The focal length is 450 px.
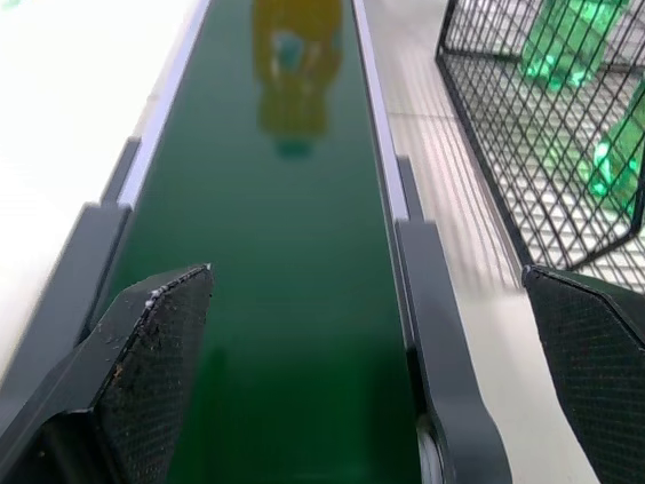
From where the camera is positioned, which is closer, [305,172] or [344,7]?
[305,172]

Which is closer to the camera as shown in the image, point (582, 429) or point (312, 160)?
point (582, 429)

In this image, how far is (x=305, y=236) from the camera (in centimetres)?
14.7

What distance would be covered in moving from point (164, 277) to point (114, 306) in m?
0.01

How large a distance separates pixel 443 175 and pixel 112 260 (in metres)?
0.20

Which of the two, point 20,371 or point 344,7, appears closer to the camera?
point 20,371

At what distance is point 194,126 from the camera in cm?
18.6

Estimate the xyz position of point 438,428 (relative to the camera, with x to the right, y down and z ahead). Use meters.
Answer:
(0.026, 0.043, 0.101)

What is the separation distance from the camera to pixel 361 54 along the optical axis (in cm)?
24.3

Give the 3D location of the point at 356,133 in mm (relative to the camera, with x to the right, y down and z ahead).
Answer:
(14, -46, 191)

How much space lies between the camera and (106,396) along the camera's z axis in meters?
0.06

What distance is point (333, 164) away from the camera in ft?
0.57

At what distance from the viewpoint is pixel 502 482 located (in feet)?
0.30

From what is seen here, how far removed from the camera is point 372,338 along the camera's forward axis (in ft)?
0.40

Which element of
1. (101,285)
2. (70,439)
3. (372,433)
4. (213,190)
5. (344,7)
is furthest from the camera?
(344,7)

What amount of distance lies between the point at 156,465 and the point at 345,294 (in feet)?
0.24

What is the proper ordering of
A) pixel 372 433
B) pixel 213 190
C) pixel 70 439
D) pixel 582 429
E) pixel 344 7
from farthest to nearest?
pixel 344 7, pixel 213 190, pixel 372 433, pixel 582 429, pixel 70 439

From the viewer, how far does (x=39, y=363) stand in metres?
0.11

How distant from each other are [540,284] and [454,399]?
0.111 feet

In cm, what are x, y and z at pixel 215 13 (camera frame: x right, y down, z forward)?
(-6.3, -13.5, 26.5)

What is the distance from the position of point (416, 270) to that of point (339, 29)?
185 millimetres

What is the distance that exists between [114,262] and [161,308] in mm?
71

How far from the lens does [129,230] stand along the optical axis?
144 mm
